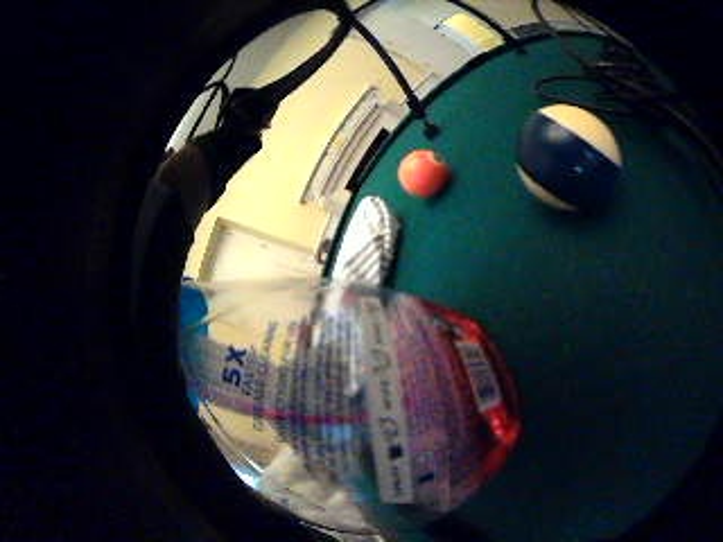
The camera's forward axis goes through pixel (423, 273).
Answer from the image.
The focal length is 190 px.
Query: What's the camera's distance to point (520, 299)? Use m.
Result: 0.111
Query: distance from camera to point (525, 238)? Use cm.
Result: 12.0
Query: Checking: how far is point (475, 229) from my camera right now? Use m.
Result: 0.159
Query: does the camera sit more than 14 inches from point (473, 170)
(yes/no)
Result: No.
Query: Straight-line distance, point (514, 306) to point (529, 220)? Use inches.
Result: 2.5
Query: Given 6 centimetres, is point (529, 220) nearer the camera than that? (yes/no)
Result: No.
